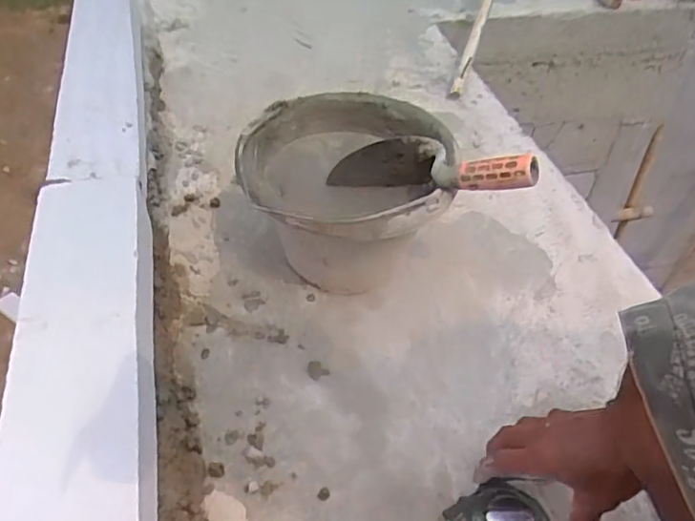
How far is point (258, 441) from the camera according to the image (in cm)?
58.9

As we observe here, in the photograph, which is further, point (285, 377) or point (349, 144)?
point (349, 144)

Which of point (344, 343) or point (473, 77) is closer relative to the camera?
point (344, 343)

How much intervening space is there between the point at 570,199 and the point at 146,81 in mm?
692

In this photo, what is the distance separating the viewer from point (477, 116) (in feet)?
3.332

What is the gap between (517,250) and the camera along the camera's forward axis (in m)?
0.803

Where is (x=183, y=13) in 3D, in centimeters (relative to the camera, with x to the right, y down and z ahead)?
(-34.2, -51.6, 123.9)

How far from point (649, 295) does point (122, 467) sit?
0.653m

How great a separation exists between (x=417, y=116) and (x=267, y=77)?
381mm

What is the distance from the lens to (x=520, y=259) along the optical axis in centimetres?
79.1

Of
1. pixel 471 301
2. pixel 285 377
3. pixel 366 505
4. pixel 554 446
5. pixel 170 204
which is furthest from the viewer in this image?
pixel 170 204

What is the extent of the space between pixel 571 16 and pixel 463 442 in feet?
3.711

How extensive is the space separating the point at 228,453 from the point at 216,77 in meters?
0.714

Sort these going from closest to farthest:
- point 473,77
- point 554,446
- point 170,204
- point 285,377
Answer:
point 554,446, point 285,377, point 170,204, point 473,77

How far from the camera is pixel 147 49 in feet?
3.419

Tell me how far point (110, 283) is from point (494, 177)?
373mm

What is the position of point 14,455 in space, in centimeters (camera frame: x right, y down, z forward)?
(-23.3, 13.7, 41.5)

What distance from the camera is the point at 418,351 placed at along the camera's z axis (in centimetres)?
67.6

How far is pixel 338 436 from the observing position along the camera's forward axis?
60.1 cm

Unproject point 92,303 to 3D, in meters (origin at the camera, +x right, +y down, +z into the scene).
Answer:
(-0.225, 0.038, 0.522)

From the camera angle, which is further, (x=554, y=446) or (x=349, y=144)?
(x=349, y=144)

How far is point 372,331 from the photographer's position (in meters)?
0.685

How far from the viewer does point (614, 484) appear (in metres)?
0.460
